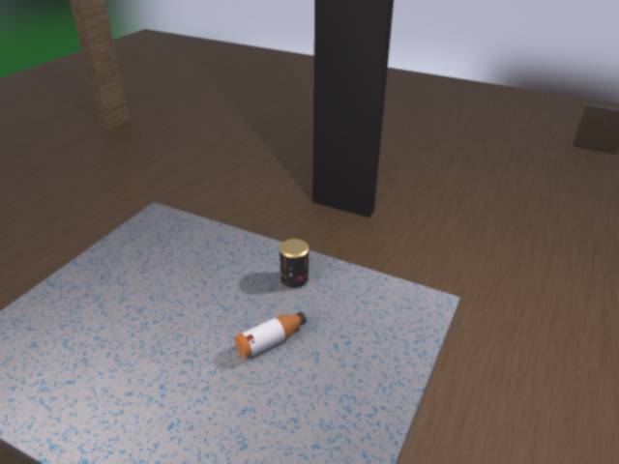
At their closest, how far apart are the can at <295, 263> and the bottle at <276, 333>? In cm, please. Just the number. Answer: 12
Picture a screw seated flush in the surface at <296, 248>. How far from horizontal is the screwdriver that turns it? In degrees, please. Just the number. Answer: 89
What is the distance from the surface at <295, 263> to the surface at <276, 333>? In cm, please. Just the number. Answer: 20
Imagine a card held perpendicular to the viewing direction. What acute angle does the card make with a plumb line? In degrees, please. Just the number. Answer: 36
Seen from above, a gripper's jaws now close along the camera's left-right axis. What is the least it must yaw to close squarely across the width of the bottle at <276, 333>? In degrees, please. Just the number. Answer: 56
